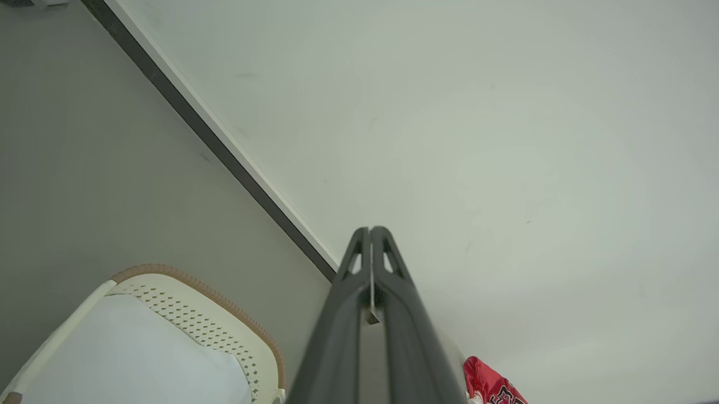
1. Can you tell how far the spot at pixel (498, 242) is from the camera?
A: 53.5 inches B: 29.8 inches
B
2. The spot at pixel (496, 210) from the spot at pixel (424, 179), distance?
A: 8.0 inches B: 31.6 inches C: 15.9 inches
A
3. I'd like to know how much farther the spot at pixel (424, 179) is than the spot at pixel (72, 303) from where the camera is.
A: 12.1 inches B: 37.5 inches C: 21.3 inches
A
